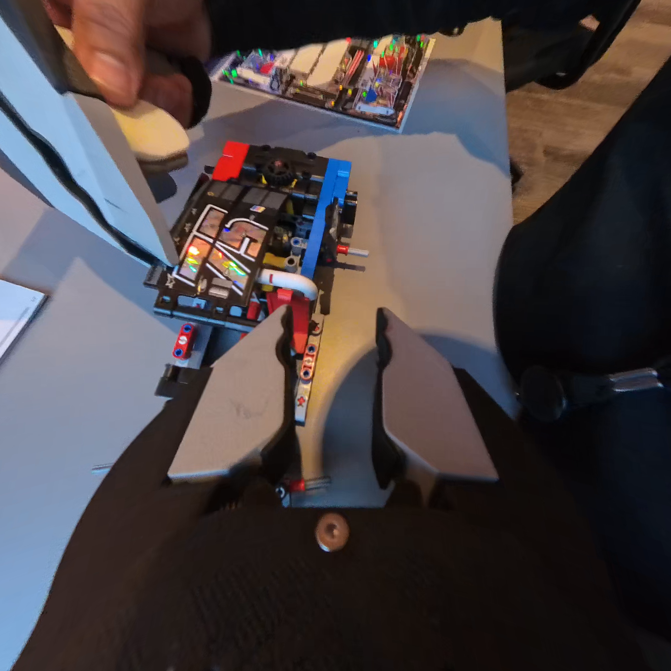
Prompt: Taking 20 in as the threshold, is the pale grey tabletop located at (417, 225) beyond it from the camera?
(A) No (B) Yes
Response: (A) No

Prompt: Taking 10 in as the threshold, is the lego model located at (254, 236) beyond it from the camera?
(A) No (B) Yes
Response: (A) No

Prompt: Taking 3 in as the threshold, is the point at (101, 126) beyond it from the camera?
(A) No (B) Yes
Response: (B) Yes

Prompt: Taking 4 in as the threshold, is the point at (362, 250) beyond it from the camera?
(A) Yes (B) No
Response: (A) Yes

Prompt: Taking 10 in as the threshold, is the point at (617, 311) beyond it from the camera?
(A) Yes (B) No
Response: (B) No

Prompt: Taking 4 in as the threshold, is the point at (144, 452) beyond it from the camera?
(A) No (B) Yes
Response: (A) No

